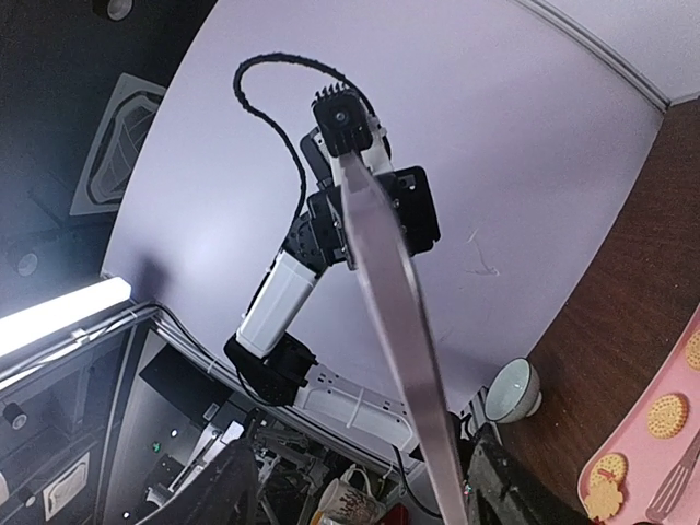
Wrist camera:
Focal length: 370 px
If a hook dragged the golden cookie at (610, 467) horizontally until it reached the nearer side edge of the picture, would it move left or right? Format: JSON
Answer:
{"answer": "right"}
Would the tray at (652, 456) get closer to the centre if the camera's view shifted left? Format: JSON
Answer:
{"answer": "no"}
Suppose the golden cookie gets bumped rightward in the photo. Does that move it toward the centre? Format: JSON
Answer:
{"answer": "no"}
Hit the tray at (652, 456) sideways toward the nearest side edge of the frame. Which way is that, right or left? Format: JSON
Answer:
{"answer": "right"}
